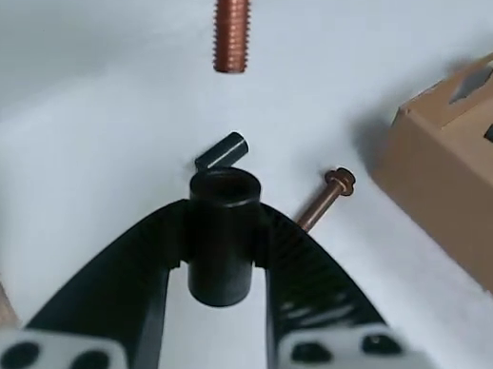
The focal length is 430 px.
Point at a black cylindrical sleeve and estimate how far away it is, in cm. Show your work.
Position in the image: (222, 253)
Edge pixels: (187, 233), (253, 240)
Apparent size = sqrt((253 - 187)**2 + (240 - 233)**2) = 66 px
Physical size ~ 1.9 cm
Depth = focal length * physical size / apparent size = 430 * 1.9 / 66 = 12.4 cm
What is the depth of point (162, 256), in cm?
10.8
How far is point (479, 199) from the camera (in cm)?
21.8
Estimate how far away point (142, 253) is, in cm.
10.7
